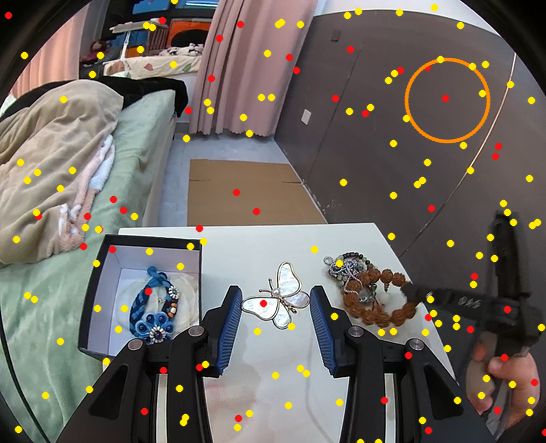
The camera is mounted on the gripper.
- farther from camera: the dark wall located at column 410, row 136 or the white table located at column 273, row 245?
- The farther one is the dark wall.
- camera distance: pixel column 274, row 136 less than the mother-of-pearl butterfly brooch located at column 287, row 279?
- No.
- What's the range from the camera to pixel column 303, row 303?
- It's roughly 12.6 cm from the lens.
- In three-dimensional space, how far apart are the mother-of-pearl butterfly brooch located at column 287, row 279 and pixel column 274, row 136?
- Roughly 177.3 cm.
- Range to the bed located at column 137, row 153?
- It's roughly 39.1 cm from the lens.
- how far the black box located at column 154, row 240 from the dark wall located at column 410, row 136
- That's roughly 80.8 cm.
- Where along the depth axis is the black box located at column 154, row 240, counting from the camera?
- Approximately 17.7 cm.
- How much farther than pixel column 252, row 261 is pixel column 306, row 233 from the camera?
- About 6.0 cm.
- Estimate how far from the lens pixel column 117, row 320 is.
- It's 15.8 cm away.
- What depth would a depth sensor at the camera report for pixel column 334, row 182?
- 101.6 cm or so.
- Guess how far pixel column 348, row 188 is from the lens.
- I'd say 92.1 cm.
